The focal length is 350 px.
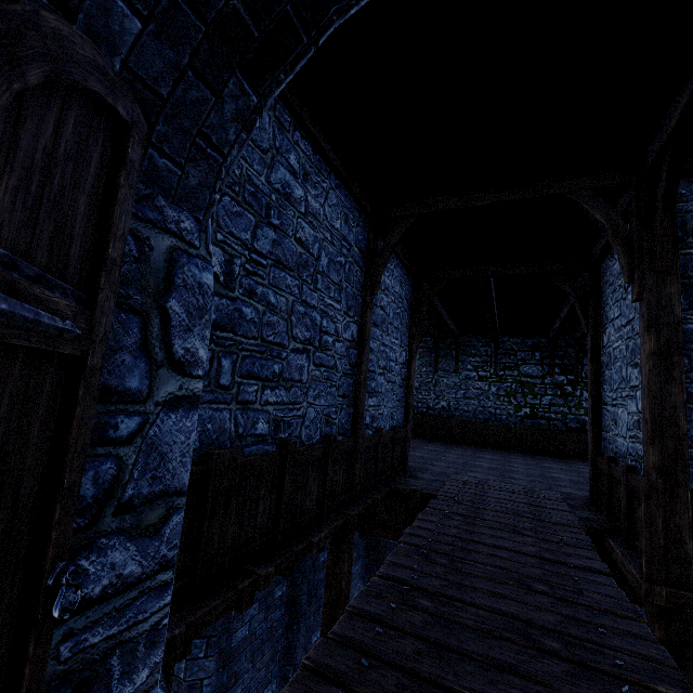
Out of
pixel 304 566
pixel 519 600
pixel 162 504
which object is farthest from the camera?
pixel 304 566

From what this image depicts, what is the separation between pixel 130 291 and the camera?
139 cm

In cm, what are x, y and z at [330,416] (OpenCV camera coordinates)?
(-22, 100, 496)

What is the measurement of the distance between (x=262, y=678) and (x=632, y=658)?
558 centimetres

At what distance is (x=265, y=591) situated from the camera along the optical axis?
18.0 ft

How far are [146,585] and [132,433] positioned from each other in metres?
0.67

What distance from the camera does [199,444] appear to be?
2859 millimetres

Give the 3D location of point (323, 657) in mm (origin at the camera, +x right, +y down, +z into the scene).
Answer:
(-133, 1782, 1983)

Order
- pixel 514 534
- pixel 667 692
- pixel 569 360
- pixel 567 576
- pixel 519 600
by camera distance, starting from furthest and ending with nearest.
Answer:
pixel 569 360
pixel 514 534
pixel 567 576
pixel 519 600
pixel 667 692

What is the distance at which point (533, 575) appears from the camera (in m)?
3.21

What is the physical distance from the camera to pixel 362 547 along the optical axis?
360 inches

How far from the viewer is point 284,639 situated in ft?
19.6

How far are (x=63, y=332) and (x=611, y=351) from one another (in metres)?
7.70

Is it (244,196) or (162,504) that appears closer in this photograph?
(162,504)

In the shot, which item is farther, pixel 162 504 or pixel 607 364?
pixel 607 364

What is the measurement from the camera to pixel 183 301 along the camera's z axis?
5.30ft

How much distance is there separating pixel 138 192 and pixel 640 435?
6251mm

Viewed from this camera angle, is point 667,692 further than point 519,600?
No

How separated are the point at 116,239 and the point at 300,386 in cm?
316

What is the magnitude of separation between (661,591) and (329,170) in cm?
632

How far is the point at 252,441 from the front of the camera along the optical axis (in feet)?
11.3

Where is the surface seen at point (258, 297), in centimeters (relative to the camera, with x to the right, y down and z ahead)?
(-89, -49, 348)

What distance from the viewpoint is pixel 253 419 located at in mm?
3461
